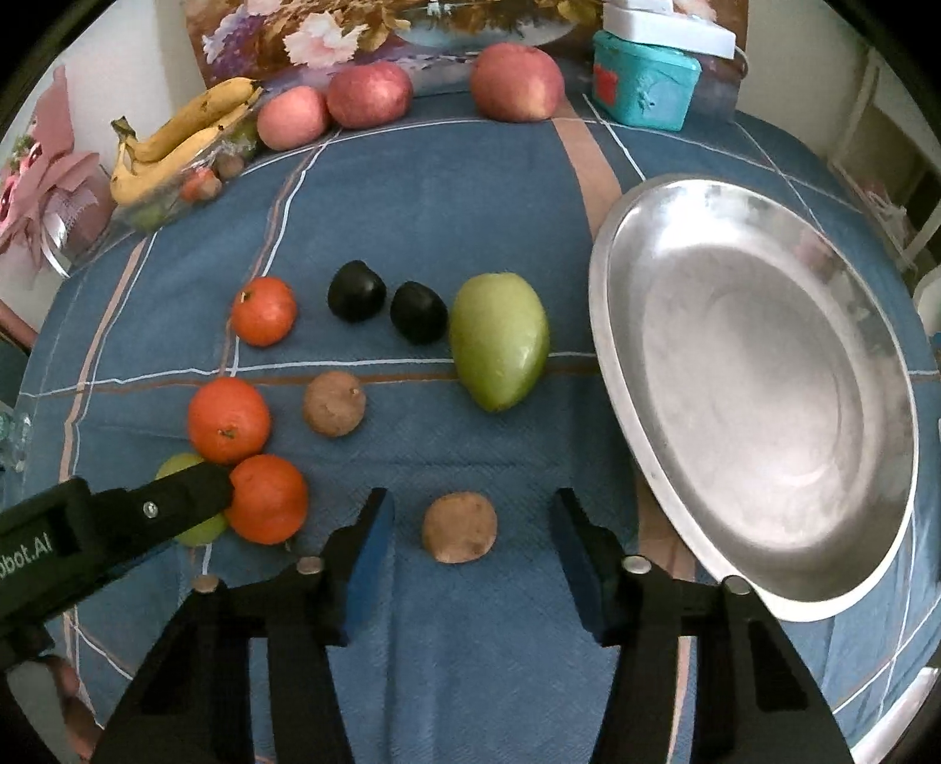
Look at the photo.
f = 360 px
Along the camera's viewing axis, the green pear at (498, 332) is 11.8 centimeters out.
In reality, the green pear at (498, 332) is 3.5 centimeters wide.
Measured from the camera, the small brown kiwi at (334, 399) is 12.9 centimeters away.
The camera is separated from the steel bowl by 13.4 centimeters.
